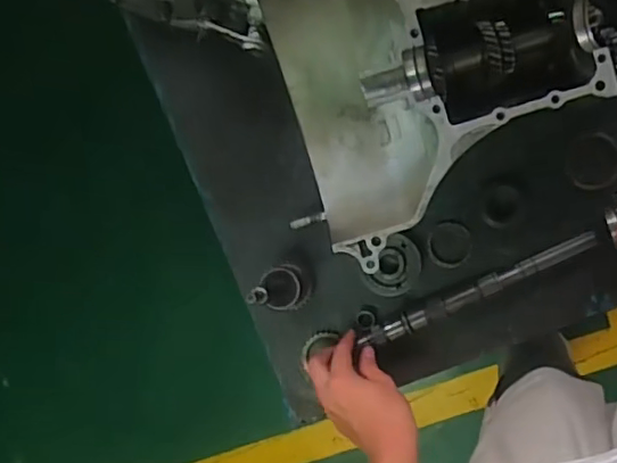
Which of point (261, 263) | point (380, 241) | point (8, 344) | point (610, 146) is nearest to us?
point (380, 241)

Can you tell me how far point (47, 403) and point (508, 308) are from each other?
4.707ft

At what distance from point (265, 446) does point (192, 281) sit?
0.536 meters

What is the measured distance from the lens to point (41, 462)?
5.645ft

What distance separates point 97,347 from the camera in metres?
1.773

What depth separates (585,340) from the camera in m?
1.310

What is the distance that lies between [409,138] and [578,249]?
218mm

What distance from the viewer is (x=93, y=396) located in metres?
1.768

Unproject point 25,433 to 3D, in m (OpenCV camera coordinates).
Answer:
(-0.735, 0.540, 1.722)

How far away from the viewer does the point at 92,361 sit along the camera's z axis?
69.46 inches

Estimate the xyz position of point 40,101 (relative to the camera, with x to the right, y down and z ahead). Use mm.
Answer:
(-671, -319, 1766)

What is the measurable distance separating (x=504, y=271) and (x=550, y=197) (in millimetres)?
94

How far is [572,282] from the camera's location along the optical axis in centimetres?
66.1

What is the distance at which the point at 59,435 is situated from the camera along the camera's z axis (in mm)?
1738

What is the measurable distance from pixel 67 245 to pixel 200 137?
1.104 metres

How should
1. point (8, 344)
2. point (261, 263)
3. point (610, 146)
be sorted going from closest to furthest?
point (610, 146) → point (261, 263) → point (8, 344)

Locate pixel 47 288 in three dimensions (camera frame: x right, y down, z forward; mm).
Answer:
(-668, 157, 1738)

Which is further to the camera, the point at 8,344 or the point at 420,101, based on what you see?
the point at 8,344

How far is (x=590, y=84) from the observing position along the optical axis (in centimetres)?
57.1

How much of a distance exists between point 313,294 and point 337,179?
135 mm

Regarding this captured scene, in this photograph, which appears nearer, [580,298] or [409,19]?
[409,19]

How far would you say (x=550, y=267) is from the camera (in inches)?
26.23

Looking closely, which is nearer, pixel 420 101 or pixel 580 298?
pixel 420 101
